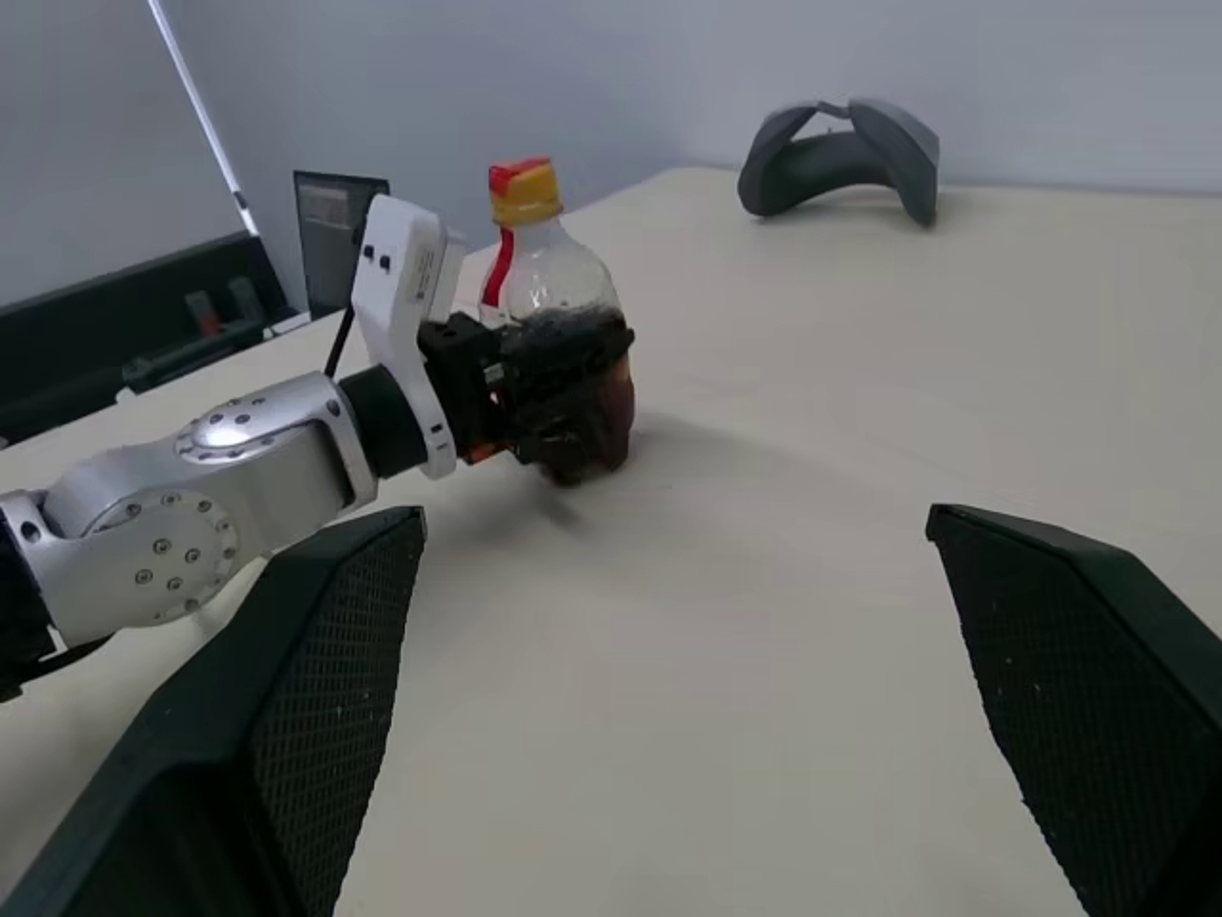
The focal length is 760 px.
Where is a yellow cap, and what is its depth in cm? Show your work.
Position in the image: (524, 186)
Edge pixels: (491, 198), (557, 186)
Span in pixels = √((557 - 491)² + (198 - 186)²) = 67 px
Physical span ≈ 2.9 cm
Depth = focal length × physical span / span in pixels = 760 × 2.9 / 67 = 32.9 cm
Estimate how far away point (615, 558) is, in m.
0.33
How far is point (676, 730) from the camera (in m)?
0.25
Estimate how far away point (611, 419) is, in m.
0.37
